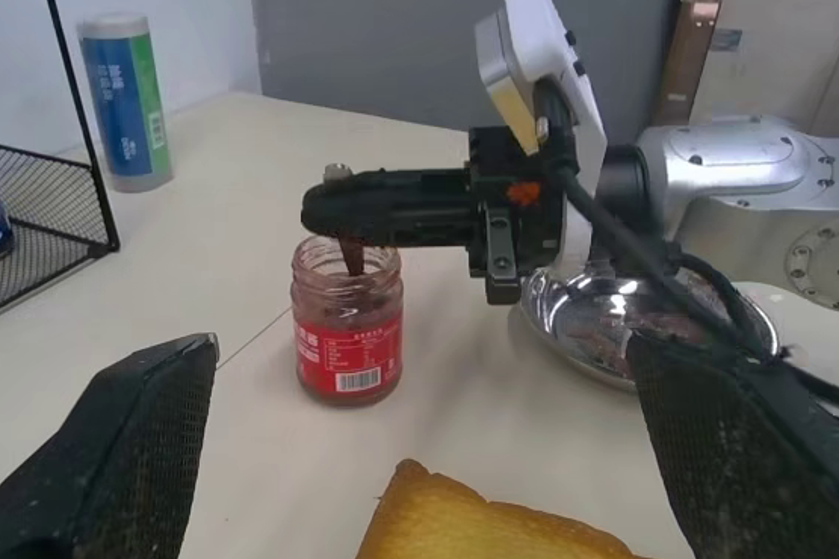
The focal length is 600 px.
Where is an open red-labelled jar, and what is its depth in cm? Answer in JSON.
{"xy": [349, 328], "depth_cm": 29.4}
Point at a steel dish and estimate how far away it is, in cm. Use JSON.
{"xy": [600, 340], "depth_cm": 34.1}
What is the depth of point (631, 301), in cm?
35.9
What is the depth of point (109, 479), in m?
0.062
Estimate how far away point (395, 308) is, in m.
0.305
